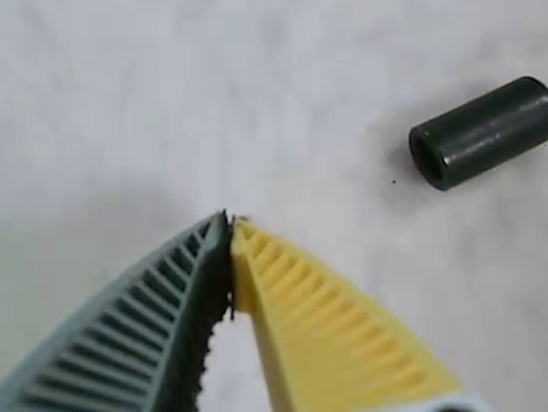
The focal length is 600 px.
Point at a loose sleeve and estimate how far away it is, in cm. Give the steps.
Location: (486, 132)
Endpoints: (471, 101), (500, 164)
Size in the image = √((500 − 471)² + (164 − 101)²) = 69 px
Actual size ≈ 1.8 cm
Depth = focal length × actual size ÷ size in the image = 600 × 1.8 ÷ 69 = 15.7 cm
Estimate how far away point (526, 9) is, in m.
0.171
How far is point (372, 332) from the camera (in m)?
0.095
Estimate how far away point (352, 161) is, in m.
0.159
